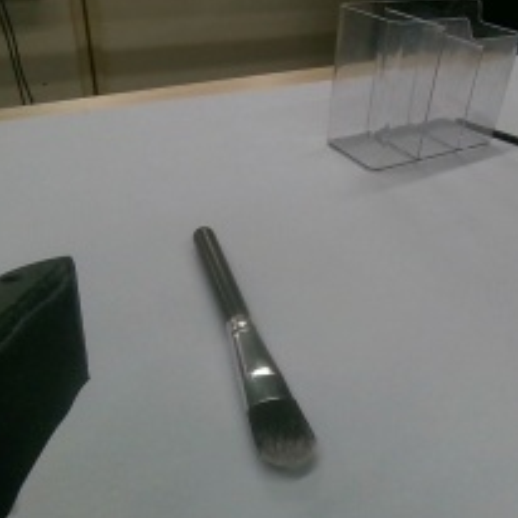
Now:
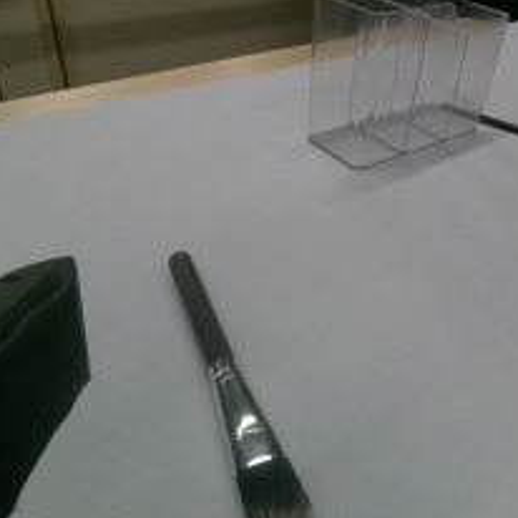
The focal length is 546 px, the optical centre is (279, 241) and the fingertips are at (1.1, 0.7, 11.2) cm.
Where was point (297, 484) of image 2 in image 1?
[304, 421]
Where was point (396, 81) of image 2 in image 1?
[412, 97]
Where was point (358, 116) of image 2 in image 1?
[375, 127]
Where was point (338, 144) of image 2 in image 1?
[356, 149]
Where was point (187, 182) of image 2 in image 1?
[211, 174]
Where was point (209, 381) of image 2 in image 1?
[226, 339]
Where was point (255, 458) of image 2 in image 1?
[266, 397]
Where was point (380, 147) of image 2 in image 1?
[397, 153]
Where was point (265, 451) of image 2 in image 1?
[276, 393]
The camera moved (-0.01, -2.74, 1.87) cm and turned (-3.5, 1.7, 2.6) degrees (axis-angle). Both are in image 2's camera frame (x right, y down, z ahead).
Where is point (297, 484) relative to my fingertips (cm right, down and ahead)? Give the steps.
In image 1: (304, 421)
Lens distortion: small
With the camera's turn undone = (304, 421) rotated by (3.5, -1.7, -2.6) degrees = (295, 384)
Parallax in y = 384 - 484 = -100 px
Pixels from centre = 384 - 241 = 143 px
Depth = (focal length · move down - pixels from centre · move ahead) / parallax = (546 · (-2.74) - 143 · 1.87) / (-100) = (-1496.04 - 267.41) / (-100) = -1763.45 / (-100) = 17.6 cm
Right of the camera = (x - centre x) · depth / focal length = (297 - 279) · 17.6 / 546 = 0.6 cm
Down from the camera = (y - centre y) · depth / focal length = (484 - 241) · 17.6 / 546 = 7.8 cm
Offset = (right, down, depth) - fingertips = (0.6, 7.8, 17.6) - (1.1, 0.7, 11.2) = (-0.5, 7.1, 6.4) cm
If I closed now, would that point be between the fingertips? no
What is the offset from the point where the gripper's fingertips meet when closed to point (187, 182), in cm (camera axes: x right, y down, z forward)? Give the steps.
In image 1: (211, 174)
Lens distortion: small
With the camera's turn undone = (211, 174) rotated by (3.5, -1.7, -2.6) degrees = (190, 143)
Parallax in y = 143 - 182 = -39 px
Pixels from centre = 143 - 241 = -98 px
Depth = (focal length · move down - pixels from centre · move ahead) / parallax = (546 · (-2.74) - (-98) · 1.87) / (-39) = (-1496.04 - (-183.26)) / (-39) = -1312.78 / (-39) = 33.7 cm
Right of the camera = (x - centre x) · depth / focal length = (187 - 279) · 33.7 / 546 = -5.7 cm
Down from the camera = (y - centre y) · depth / focal length = (182 - 241) · 33.7 / 546 = -3.6 cm
Offset = (right, down, depth) - fingertips = (-5.7, -3.6, 33.7) - (1.1, 0.7, 11.2) = (-6.8, -4.3, 22.5) cm
If I closed now, would that point be between the fingertips? no
